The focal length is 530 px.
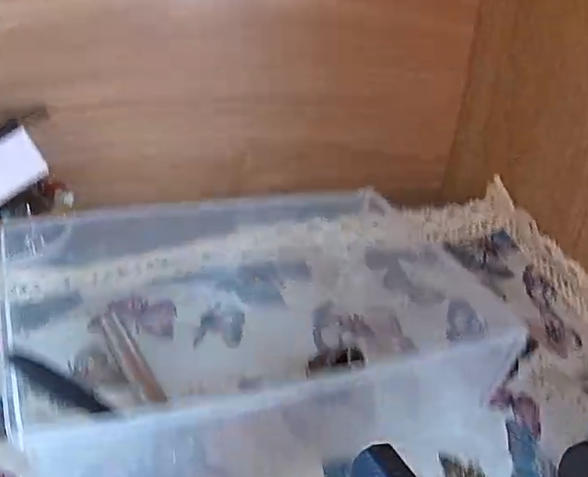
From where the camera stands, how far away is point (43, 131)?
14.43 inches

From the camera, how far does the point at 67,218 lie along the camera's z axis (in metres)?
0.28

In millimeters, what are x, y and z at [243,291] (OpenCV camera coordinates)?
(-35, 37, 375)

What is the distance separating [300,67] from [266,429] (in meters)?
0.33

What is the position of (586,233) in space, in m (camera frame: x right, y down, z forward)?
(0.271, -0.013, 0.432)

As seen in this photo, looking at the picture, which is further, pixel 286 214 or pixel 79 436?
pixel 286 214

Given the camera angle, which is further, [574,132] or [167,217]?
[574,132]

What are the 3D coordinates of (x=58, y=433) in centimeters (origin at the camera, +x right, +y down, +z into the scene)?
(-7.7, 6.6, 15.7)

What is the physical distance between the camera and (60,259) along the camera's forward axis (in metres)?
0.31

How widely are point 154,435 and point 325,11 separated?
379 mm

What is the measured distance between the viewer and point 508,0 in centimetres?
46.6

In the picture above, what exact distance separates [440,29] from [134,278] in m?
0.39

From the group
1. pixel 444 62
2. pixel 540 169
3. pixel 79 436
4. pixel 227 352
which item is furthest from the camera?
pixel 444 62

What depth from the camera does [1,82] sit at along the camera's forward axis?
33.3 centimetres

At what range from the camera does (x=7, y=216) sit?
317 mm

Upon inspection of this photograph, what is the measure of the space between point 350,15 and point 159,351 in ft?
1.09

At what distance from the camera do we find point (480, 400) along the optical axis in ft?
0.96

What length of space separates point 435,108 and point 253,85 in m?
0.21

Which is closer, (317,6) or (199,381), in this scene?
(199,381)

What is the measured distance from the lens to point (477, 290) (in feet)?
0.97

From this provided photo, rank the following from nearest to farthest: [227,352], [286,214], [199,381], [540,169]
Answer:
[199,381], [227,352], [286,214], [540,169]

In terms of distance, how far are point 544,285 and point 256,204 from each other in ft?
0.98

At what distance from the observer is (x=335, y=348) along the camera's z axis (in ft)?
1.11
